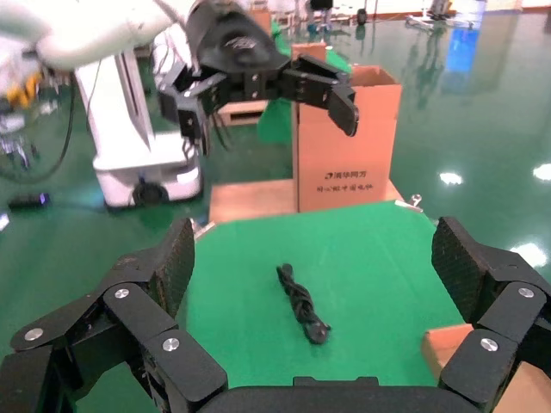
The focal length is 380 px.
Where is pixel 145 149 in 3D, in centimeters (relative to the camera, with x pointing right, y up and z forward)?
(-76.2, 33.5, 223.6)

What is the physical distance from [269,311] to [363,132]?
1.03 metres

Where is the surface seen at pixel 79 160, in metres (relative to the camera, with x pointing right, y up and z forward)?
(-1.491, 0.351, 2.923)

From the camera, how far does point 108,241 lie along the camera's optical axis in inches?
81.74

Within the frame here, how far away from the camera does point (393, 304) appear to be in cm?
71.3

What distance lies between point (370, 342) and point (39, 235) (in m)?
2.14

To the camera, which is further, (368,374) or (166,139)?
(166,139)

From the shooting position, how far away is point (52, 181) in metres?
2.67

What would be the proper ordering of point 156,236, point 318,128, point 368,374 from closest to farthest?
point 368,374 < point 318,128 < point 156,236

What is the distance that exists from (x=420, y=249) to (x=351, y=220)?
0.601ft

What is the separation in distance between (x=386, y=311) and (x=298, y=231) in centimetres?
29.7

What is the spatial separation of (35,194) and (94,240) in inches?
28.96

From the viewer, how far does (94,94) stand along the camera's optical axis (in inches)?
78.75

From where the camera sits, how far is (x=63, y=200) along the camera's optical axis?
8.080 feet

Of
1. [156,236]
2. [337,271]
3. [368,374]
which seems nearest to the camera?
[368,374]

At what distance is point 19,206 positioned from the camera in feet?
7.87

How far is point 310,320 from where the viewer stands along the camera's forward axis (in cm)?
67.7

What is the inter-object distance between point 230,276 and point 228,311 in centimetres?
9.6

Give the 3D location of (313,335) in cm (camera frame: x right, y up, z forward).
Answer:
(6.7, -22.7, 65.1)

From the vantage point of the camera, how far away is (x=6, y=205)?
2451mm

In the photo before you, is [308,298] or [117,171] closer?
[308,298]

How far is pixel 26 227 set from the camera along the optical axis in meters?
2.24

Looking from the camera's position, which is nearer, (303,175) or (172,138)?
(303,175)
